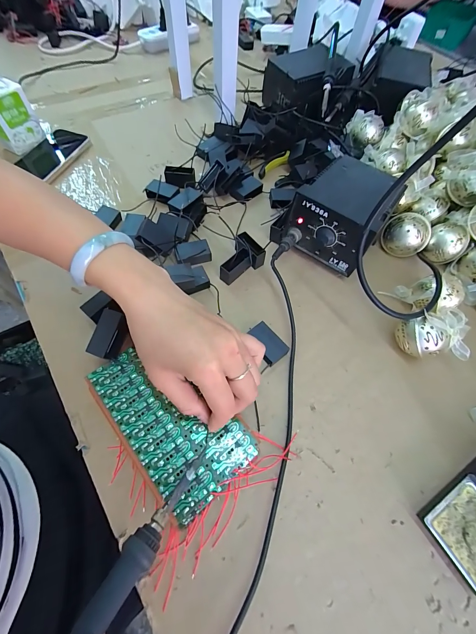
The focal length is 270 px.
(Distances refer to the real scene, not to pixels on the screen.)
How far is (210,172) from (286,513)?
0.465 m

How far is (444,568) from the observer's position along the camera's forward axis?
0.249 m

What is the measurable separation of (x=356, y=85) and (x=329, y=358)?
58.7cm

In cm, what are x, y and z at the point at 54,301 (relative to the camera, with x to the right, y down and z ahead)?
(-23.6, -2.0, 35.2)

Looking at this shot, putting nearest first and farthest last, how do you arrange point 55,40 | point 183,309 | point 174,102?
point 183,309 < point 174,102 < point 55,40

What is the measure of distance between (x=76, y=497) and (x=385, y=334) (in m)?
0.449

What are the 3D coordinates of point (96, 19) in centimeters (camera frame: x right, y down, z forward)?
(-36.8, -77.3, 71.3)

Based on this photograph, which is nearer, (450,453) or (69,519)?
(450,453)

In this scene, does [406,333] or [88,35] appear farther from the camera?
[88,35]

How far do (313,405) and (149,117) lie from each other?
616mm

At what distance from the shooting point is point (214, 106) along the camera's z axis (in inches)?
22.96

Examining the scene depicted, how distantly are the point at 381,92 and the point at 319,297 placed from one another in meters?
0.493

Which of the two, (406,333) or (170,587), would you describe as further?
(406,333)

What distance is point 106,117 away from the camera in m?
0.551

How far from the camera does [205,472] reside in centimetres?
24.2

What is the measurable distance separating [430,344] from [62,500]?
0.479 meters

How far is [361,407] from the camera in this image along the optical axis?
12.45 inches

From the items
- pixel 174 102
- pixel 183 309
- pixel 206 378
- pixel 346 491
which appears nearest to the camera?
pixel 206 378

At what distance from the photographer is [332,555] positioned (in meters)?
0.249

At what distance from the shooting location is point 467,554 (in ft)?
0.793

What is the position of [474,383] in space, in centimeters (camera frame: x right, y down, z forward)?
(29.0, 8.1, 33.7)

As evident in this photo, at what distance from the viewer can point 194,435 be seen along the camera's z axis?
0.256 metres

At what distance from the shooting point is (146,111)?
0.563m
